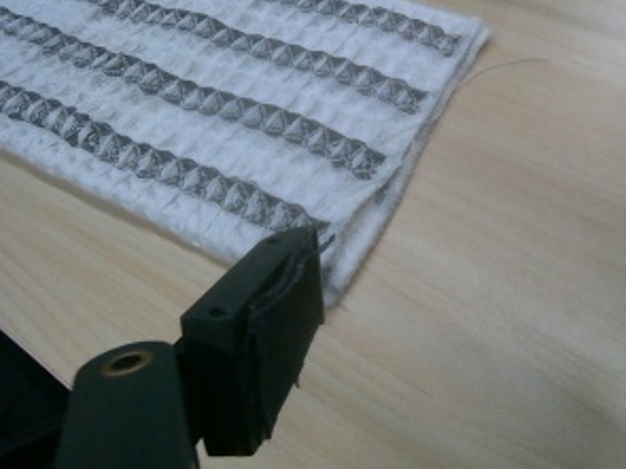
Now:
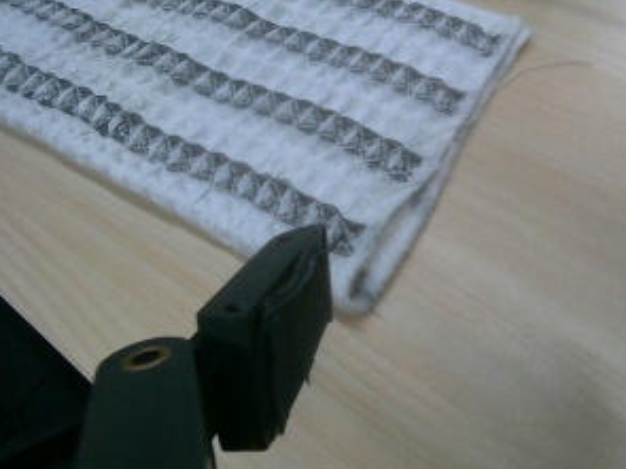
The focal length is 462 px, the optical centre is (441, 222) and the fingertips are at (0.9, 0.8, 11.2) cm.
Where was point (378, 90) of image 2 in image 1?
[343, 92]
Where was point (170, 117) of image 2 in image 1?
[140, 126]
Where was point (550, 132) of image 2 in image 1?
[509, 127]
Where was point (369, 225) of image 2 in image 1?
[333, 222]
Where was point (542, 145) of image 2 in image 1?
[501, 139]
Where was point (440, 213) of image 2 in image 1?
[403, 208]
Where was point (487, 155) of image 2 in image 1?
[448, 151]
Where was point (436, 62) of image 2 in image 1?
[398, 64]
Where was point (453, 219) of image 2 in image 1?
[416, 214]
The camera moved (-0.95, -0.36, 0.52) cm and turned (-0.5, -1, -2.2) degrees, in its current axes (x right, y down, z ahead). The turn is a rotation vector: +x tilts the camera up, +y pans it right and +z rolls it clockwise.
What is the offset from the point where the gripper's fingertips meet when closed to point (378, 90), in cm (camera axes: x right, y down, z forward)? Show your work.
Same point in image 1: (343, 92)
Lens distortion: small
Corrected for the turn = (343, 92) rotated by (0.5, 1, 2.2) degrees = (356, 85)
Parallax in x = 356 − 378 = -22 px
Pixels from centre = 356 − 441 = -85 px
Depth = (focal length × move right − pixels from centre × move ahead) ÷ parallax = (462 × (-0.95) − (-85) × 0.52) ÷ (-22) = (-438.9 − (-44.2)) ÷ (-22) = -394.7 ÷ (-22) = 17.9 cm
Right of the camera = (x − centre x) × depth ÷ focal length = (378 − 441) × 17.9 ÷ 462 = -2.4 cm
Down from the camera = (y − centre y) × depth ÷ focal length = (90 − 222) × 17.9 ÷ 462 = -5.1 cm
Offset = (right, down, depth) − fingertips = (-2.4, -5.1, 17.9) − (0.9, 0.8, 11.2) = (-3.3, -5.9, 6.7) cm
Between the fingers? no
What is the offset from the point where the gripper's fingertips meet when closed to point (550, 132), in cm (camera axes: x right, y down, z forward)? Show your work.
Same point in image 1: (509, 127)
Lens distortion: small
Corrected for the turn = (509, 127) rotated by (0.5, 1, 2.2) degrees = (521, 125)
Parallax in x = 521 − 550 = -29 px
Pixels from centre = 521 − 441 = 80 px
Depth = (focal length × move right − pixels from centre × move ahead) ÷ parallax = (462 × (-0.95) − 80 × 0.52) ÷ (-29) = (-438.9 − 41.6) ÷ (-29) = -480.5 ÷ (-29) = 16.6 cm
Right of the camera = (x − centre x) × depth ÷ focal length = (550 − 441) × 16.6 ÷ 462 = 3.9 cm
Down from the camera = (y − centre y) × depth ÷ focal length = (132 − 222) × 16.6 ÷ 462 = -3.2 cm
Offset = (right, down, depth) − fingertips = (3.9, -3.2, 16.6) − (0.9, 0.8, 11.2) = (3.0, -4.0, 5.4) cm
Between the fingers? no
